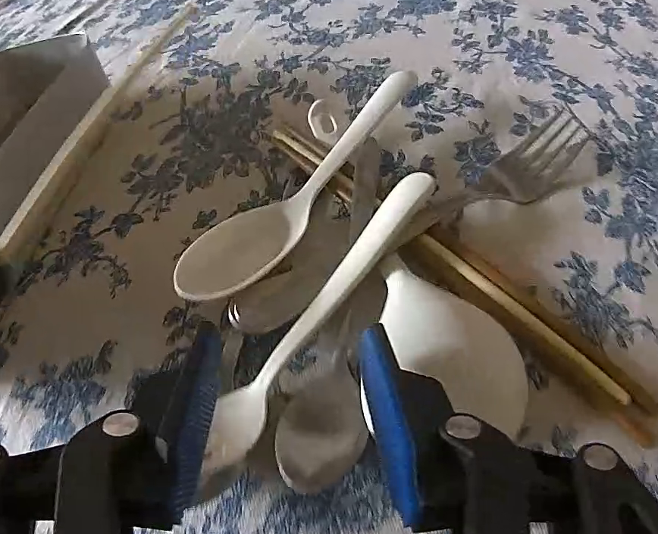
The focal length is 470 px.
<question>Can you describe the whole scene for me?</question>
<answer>A jumbled pile of utensils, including white spoons, metal cutlery and thin wooden sticks, lies on a white cloth with a blue floral pattern. Part of an open box is visible at the left edge. The black and blue jaws of a gripper reach in from the bottom.</answer>
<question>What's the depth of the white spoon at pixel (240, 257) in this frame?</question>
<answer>~6.8 in</answer>
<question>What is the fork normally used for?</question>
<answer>It is normally used for picking up and eating food.</answer>
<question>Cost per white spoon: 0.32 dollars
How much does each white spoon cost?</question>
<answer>Each white spoon costs 0.32 dollars.</answer>
